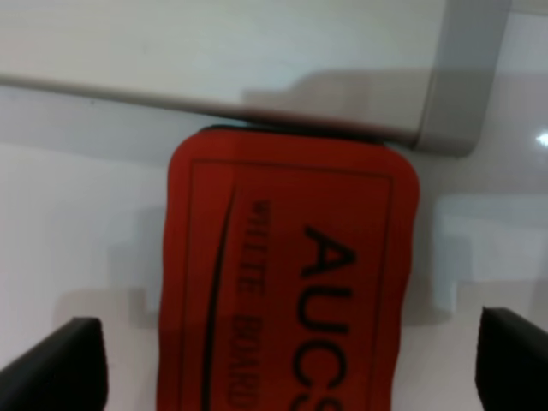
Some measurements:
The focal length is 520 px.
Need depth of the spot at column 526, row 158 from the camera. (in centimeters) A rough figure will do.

14 centimeters

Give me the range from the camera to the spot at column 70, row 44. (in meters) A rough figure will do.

0.14 meters

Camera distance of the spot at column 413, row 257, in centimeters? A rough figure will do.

15 centimeters

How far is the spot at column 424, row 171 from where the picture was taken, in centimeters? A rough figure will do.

14 centimeters

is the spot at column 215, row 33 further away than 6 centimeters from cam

Yes

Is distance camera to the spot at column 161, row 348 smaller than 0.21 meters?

Yes

